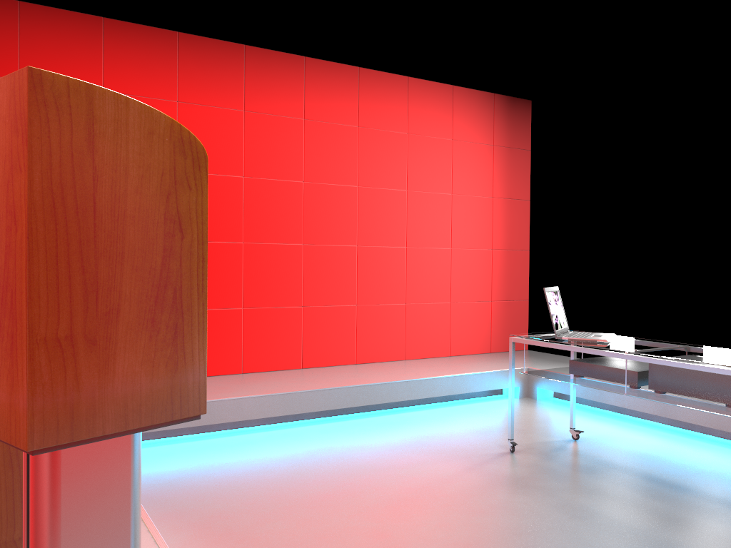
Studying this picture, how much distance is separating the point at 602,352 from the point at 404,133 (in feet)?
9.86

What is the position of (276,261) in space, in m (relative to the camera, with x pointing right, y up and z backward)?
(-0.70, 0.10, -4.95)

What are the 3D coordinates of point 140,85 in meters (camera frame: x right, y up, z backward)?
(-1.56, 1.32, -4.41)

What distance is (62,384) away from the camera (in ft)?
2.27

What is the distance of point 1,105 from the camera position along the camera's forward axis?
0.70 meters

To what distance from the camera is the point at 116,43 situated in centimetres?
432

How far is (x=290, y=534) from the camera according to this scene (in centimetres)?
255

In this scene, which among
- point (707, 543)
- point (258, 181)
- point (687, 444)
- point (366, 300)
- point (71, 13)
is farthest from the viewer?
point (366, 300)

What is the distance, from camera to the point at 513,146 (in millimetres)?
6211

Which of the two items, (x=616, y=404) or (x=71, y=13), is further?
(x=616, y=404)

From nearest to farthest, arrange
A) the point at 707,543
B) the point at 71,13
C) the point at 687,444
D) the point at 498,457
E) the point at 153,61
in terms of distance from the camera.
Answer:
the point at 707,543
the point at 498,457
the point at 687,444
the point at 71,13
the point at 153,61

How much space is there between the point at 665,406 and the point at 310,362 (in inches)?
103

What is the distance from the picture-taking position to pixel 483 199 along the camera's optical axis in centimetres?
603

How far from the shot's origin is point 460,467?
3434mm

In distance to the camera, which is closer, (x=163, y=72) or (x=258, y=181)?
(x=163, y=72)

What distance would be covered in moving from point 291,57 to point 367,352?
8.16ft

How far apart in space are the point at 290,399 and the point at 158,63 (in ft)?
8.29

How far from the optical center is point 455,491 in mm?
3055

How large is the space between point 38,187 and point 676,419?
4.56m

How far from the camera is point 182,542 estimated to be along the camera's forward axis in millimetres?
2472

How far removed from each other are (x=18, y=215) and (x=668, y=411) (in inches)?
171

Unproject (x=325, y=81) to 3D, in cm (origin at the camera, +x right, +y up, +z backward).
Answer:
(-32, 156, -515)

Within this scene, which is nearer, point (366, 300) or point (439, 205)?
point (366, 300)
